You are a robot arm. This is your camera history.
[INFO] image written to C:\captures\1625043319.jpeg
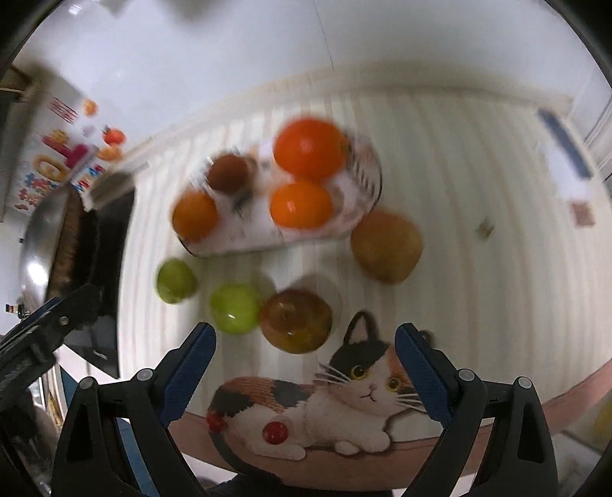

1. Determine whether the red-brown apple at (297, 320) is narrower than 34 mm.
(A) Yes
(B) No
(B) No
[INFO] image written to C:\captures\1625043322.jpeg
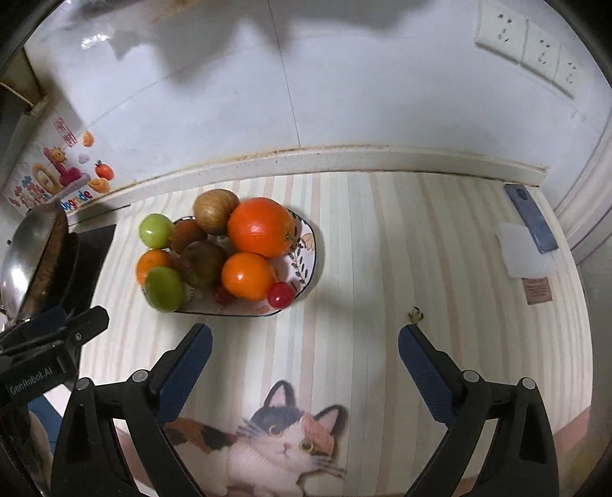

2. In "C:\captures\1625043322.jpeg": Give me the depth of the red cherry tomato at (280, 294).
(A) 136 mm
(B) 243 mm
(B) 243 mm
